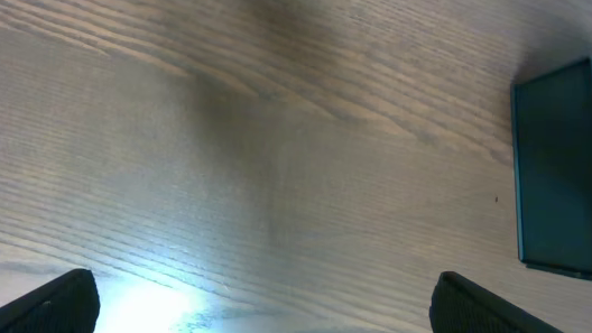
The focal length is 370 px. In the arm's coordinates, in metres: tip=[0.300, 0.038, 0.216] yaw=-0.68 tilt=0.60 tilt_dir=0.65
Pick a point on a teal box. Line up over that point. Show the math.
Teal box: pixel (564, 103)
Going straight down, the gripper lands at: (217, 232)
Offset right in the image ~ 0.292 m
Offset up in the image ~ 0.114 m
Image right, in the arm's axes = (cos(yaw), sin(yaw)) = (cos(-0.68), sin(-0.68)) = (0.778, -0.629)
Image up, in the arm's axes = (-sin(yaw), cos(yaw)) = (0.629, 0.778)
Move = offset right * image right + offset up * image up = 0.292 * (0.778, -0.629) + 0.114 * (0.629, 0.778) = (0.299, -0.095) m
Goal = tip + move = (0.300, 0.038) + (0.299, -0.095) = (0.599, -0.057) m
Length of the move = sqrt(0.299**2 + (-0.095)**2) = 0.314 m
Lined up already (within 0.02 m)? 0.314 >= 0.02, so no
